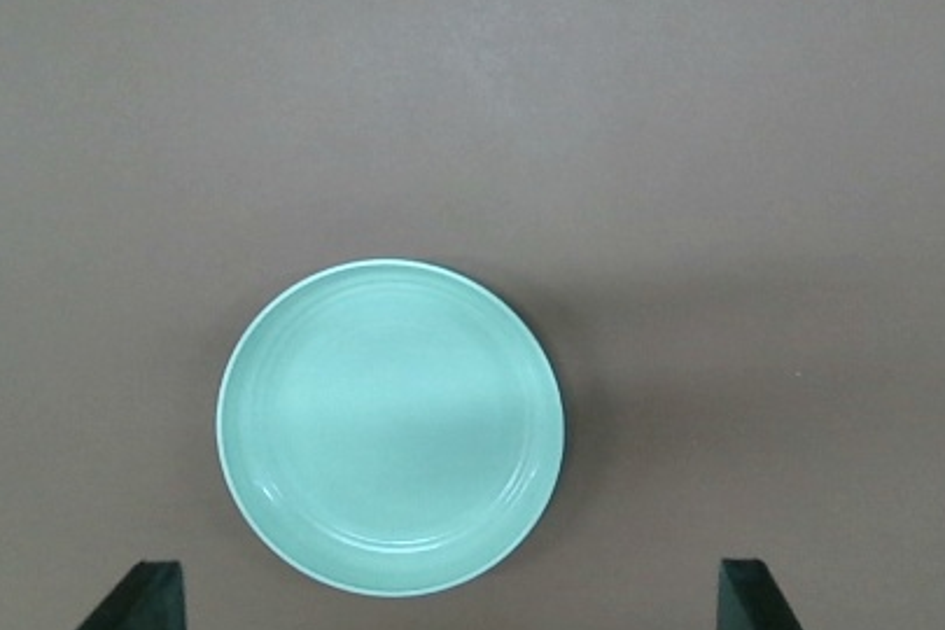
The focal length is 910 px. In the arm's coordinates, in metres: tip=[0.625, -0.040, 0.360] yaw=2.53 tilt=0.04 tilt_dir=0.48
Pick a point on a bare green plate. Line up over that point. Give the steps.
Bare green plate: pixel (390, 425)
Where the gripper would land: (506, 266)
Error right in the picture ≈ -0.069 m
Error up in the picture ≈ -0.093 m
Picture right, in the arm's axes = (cos(yaw), sin(yaw)) = (cos(2.53), sin(2.53)) = (-0.819, 0.574)
Picture up, in the arm's axes = (-sin(yaw), cos(yaw)) = (-0.574, -0.819)
Move = error right * picture right + error up * picture up = -0.069 * (-0.819, 0.574) + (-0.093) * (-0.574, -0.819) = (0.110, 0.037) m
New position = tip + move = (0.625, -0.040) + (0.110, 0.037) = (0.735, -0.003) m
Distance to move = sqrt(0.110^2 + 0.037^2) = 0.116 m
Lined up to begin with (within 0.02 m)? 0.116 >= 0.02, so no
